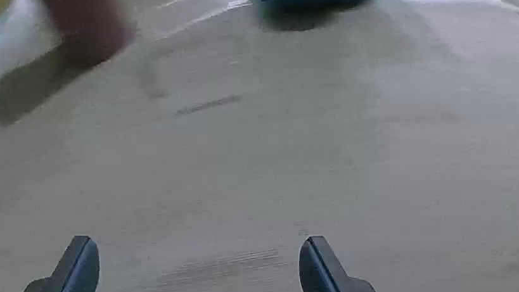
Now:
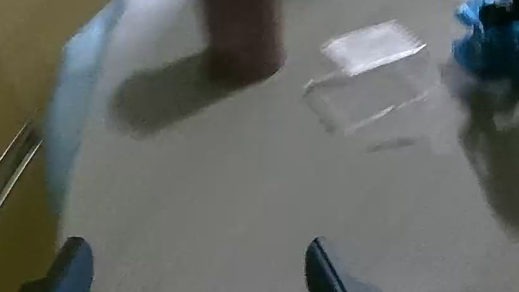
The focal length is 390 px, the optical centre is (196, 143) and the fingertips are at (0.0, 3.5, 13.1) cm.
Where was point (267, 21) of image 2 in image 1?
[98, 5]
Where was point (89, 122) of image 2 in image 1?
out of view
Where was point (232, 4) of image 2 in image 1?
out of view
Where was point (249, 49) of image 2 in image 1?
[86, 32]
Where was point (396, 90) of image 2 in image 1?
[223, 46]
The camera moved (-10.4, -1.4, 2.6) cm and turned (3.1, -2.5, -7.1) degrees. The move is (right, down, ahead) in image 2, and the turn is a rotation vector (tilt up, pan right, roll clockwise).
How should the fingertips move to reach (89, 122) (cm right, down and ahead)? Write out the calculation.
Match in image 1: out of view, so can't triangulate
Depth ≈ 29.8 cm
Right of the camera ≈ -8.4 cm
Down from the camera ≈ -1.7 cm
From the fingertips = (right, down, depth) − fingertips = (-8.4, -1.7, 29.8) − (0.0, 3.5, 13.1) = (-8.4, -5.2, 16.7) cm
Would the fingertips close on that exact spot? no
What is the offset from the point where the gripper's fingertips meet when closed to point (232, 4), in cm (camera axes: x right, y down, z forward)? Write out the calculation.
Match in image 1: out of view, so can't triangulate
Depth ≈ 25.6 cm
Right of the camera ≈ 2.5 cm
Down from the camera ≈ -9.6 cm
From the fingertips = (right, down, depth) − fingertips = (2.5, -9.6, 25.6) − (0.0, 3.5, 13.1) = (2.5, -13.1, 12.5) cm
Would the fingertips close on that exact spot? no
